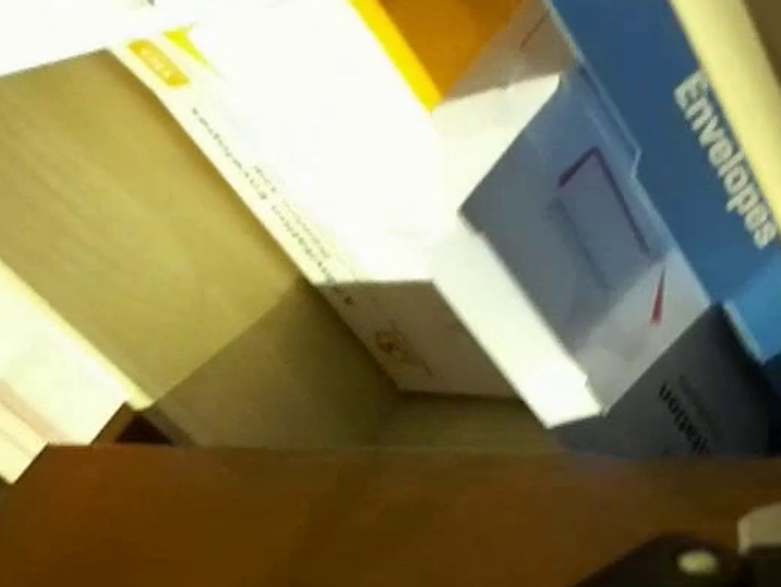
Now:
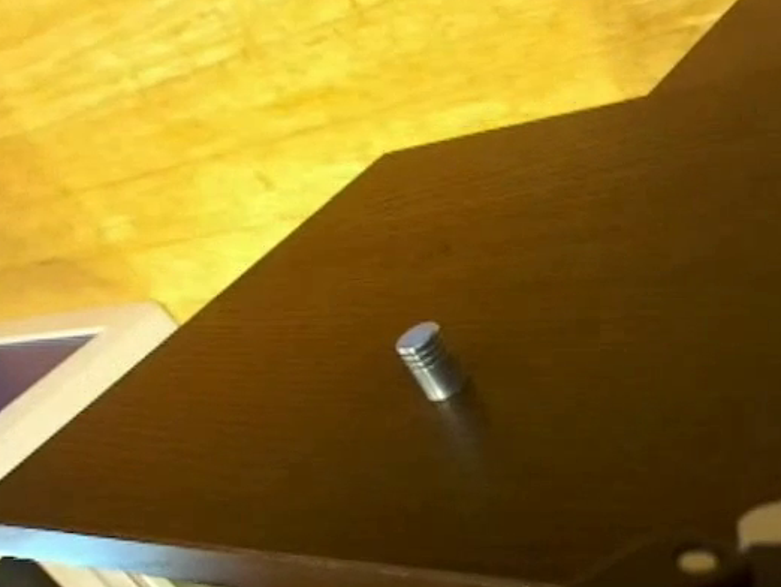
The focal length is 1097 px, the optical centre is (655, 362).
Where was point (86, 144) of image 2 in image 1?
out of view
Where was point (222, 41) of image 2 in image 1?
out of view
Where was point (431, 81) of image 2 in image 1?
out of view
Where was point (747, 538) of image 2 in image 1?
on the gripper
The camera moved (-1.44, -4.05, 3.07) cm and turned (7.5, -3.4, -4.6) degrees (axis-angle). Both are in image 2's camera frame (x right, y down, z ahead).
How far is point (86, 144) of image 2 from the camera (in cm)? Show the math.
Same point in image 1: out of view, so can't triangulate
Estimated depth ≈ 217.2 cm
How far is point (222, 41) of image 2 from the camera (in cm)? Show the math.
Same point in image 1: out of view, so can't triangulate
Estimated depth ≈ 175.9 cm
